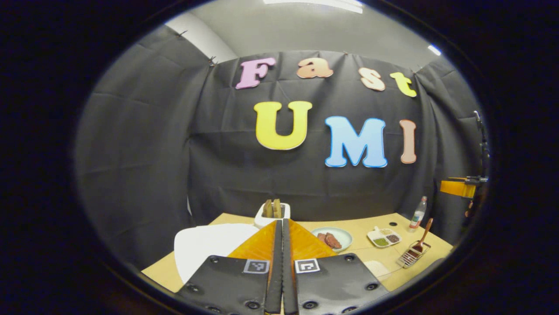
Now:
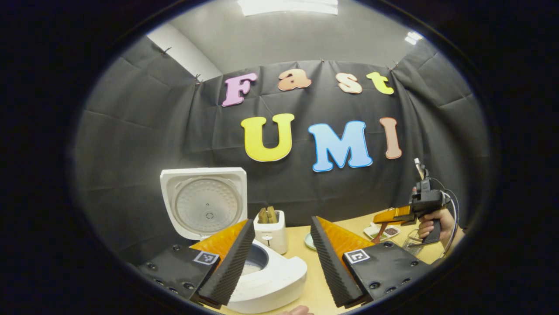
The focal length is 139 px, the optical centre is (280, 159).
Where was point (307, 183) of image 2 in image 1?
[317, 177]
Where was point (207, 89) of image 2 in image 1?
[221, 71]
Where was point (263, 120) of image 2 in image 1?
[278, 105]
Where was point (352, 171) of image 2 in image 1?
[365, 171]
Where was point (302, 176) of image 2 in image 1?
[313, 169]
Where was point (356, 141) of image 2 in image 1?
[373, 140]
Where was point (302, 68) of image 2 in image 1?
[324, 58]
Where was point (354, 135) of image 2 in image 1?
[373, 133]
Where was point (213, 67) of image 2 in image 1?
[229, 51]
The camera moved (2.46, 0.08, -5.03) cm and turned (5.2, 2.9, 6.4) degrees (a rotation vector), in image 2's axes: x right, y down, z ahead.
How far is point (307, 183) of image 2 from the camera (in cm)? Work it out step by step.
In image 1: (317, 177)
Lens distortion: small
Without the rotation = (317, 177) rotated by (-5.2, -2.9, -6.4) degrees = (313, 186)
Shift in x = 313 - 307 = 6 px, too small to triangulate
Depth by eye ≈ 80.4 cm
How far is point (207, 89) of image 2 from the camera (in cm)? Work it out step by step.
In image 1: (221, 71)
Lens distortion: too large to triangulate
Depth by eye ≈ 99.5 cm
